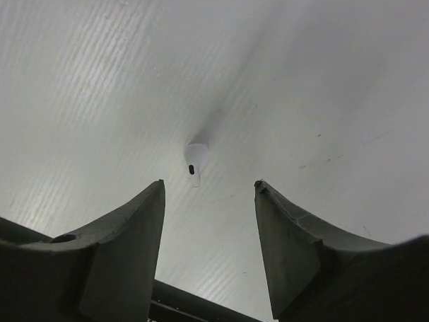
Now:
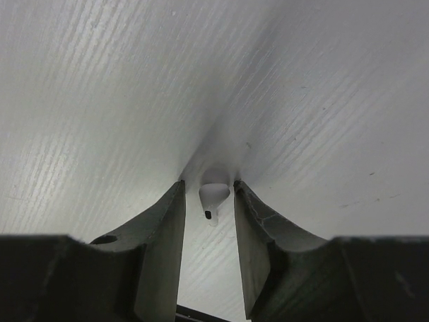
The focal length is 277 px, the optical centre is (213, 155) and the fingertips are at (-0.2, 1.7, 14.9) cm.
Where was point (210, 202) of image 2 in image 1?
[193, 159]
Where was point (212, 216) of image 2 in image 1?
[194, 171]
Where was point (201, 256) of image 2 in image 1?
[187, 223]
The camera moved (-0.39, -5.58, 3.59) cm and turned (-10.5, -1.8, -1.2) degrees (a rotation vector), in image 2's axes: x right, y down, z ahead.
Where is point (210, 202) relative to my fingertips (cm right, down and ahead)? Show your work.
Same point in image 1: (193, 159)
Lens distortion: small
Without the rotation = (193, 159) rotated by (10.5, 1.8, 1.2) degrees = (202, 107)
Parallax in y = 107 − 202 = -95 px
Pixels from centre = 107 − 155 = -48 px
Depth = (focal length × move down − pixels from centre × move ahead) ÷ parallax = (277 × (-5.58) − (-48) × 3.59) ÷ (-95) = (-1545.66 − (-172.32)) ÷ (-95) = -1373.34 ÷ (-95) = 14.5 cm
Right of the camera = (x − centre x) × depth ÷ focal length = (210 − 213) × 14.5 ÷ 277 = -0.2 cm
Down from the camera = (y − centre y) × depth ÷ focal length = (202 − 155) × 14.5 ÷ 277 = 2.5 cm
Offset = (right, down, depth) − fingertips = (-0.2, 2.5, 14.5) − (-0.2, 1.7, 14.9) = (0.0, 0.8, -0.4) cm
Would closing now pinch that exact spot? yes
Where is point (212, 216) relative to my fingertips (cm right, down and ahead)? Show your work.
Same point in image 1: (194, 171)
Lens distortion: small
Without the rotation = (194, 171) rotated by (10.5, 1.8, 1.2) degrees = (203, 120)
Parallax in y = 120 − 216 = -96 px
Pixels from centre = 120 − 155 = -35 px
Depth = (focal length × move down − pixels from centre × move ahead) ÷ parallax = (277 × (-5.58) − (-35) × 3.59) ÷ (-96) = (-1545.66 − (-125.65)) ÷ (-96) = -1420.01 ÷ (-96) = 14.8 cm
Right of the camera = (x − centre x) × depth ÷ focal length = (212 − 213) × 14.8 ÷ 277 = -0.1 cm
Down from the camera = (y − centre y) × depth ÷ focal length = (216 − 155) × 14.8 ÷ 277 = 3.3 cm
Offset = (right, down, depth) − fingertips = (-0.1, 3.3, 14.8) − (-0.2, 1.7, 14.9) = (0.1, 1.6, -0.1) cm
Would closing now pinch that exact spot? yes
